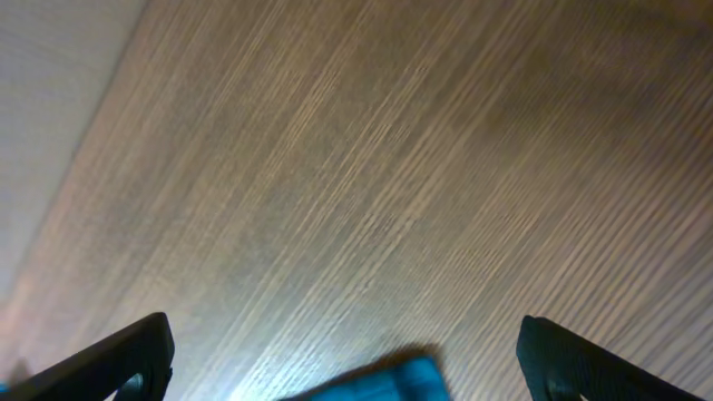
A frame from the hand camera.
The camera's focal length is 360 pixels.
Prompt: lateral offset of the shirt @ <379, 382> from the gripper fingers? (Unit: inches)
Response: Right: 0.6 inches.

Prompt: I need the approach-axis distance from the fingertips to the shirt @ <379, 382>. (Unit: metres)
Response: 0.067 metres.

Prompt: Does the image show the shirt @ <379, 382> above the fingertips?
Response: No.

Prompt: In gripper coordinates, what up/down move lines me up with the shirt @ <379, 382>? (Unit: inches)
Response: Down: 4.0 inches.

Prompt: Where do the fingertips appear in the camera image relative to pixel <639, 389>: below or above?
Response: Above.

